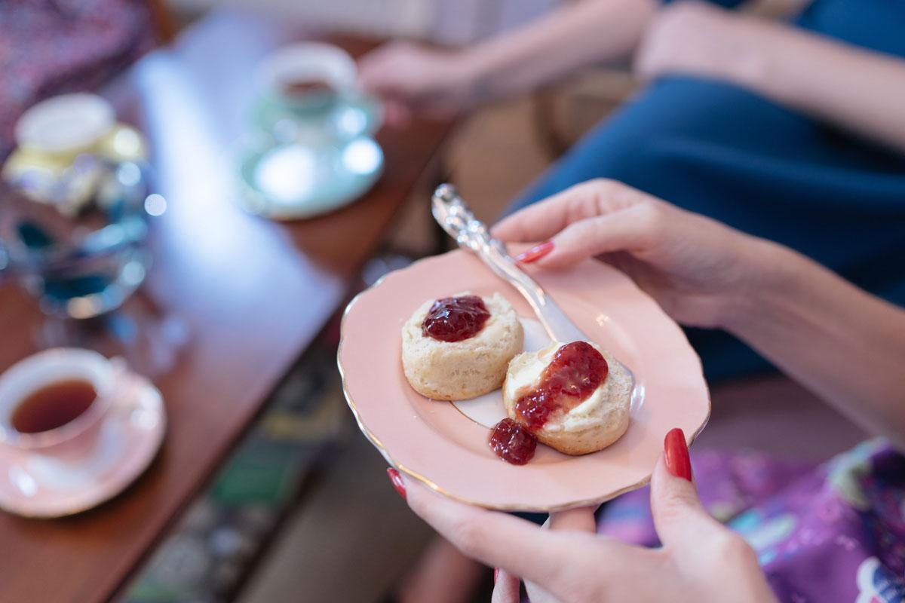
What depth would a depth sensor at the camera report for the pink plate at (463, 438)? Reply in plain English. In camera coordinates, the pink plate at (463, 438) has a depth of 0.464 meters.
I'd like the distance from the camera to the spot at (524, 407). Reply in plain English. The image puts the spot at (524, 407) at a depth of 0.462 meters.
hey which is further back, the silver knife at (501, 263) or the teal saucer at (308, 178)
Reply in plain English. Depth comparison of the silver knife at (501, 263) and the teal saucer at (308, 178): the farther is the teal saucer.
Is the camera more than 1 meter away from the scone at (569, 396)? Yes or no? No
Answer this for the image: the spot at (311, 448) closer to the camera than the spot at (607, 301)? Yes or no? No
camera to the white teacup at (308, 73) distance pls
Reply in plain English. The camera is separated from the white teacup at (308, 73) by 0.842 meters.
Find the depth of the spot at (510, 80). Reply in plain English. The spot at (510, 80) has a depth from the camera of 0.929 meters.
how far the scone at (569, 396) from the teal saucer at (308, 178)
Reply in plain English. The actual distance between the scone at (569, 396) and the teal saucer at (308, 178) is close to 0.408 meters.
